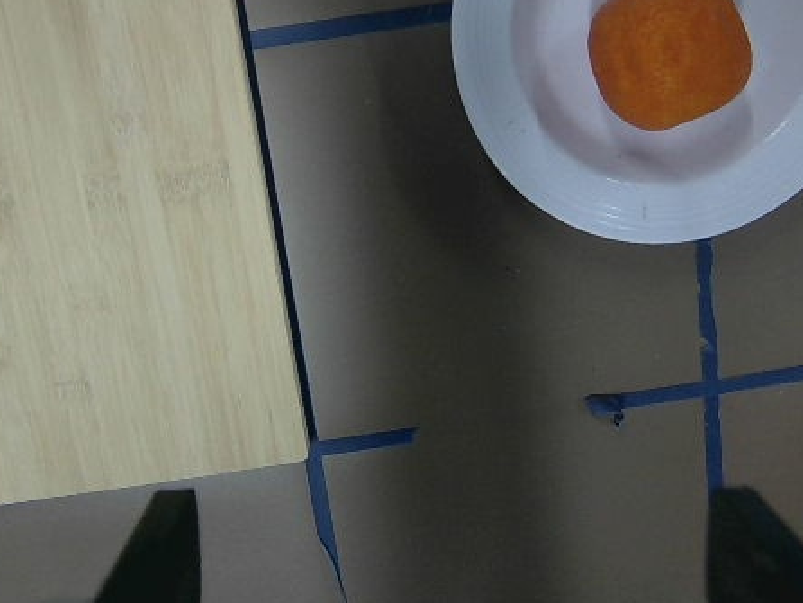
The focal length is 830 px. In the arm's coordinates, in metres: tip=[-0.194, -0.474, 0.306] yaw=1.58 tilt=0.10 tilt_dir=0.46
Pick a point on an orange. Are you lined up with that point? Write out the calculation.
Orange: at (670, 53)
Where the gripper would land: (380, 207)
Offset right in the image ≈ 0.133 m
Offset up in the image ≈ 0.084 m
Image right, in the arm's axes = (cos(yaw), sin(yaw)) = (cos(1.58), sin(1.58)) = (-0.009, 1.000)
Image up, in the arm's axes = (-sin(yaw), cos(yaw)) = (-1.000, -0.009)
Move = offset right × image right + offset up × image up = 0.133 × (-0.009, 1.000) + 0.084 × (-1.000, -0.009) = (-0.085, 0.132) m
New position = tip + move = (-0.194, -0.474) + (-0.085, 0.132) = (-0.279, -0.342) m
Distance to move = √((-0.085)² + 0.132²) = 0.157 m
Lined up (within 0.02 m)? 0.157 ≥ 0.02, so no
